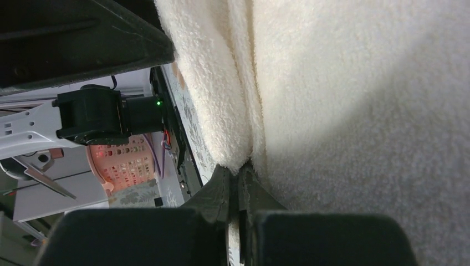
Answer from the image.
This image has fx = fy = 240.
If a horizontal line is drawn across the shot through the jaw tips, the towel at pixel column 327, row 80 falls above it.
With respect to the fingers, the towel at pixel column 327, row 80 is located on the right.
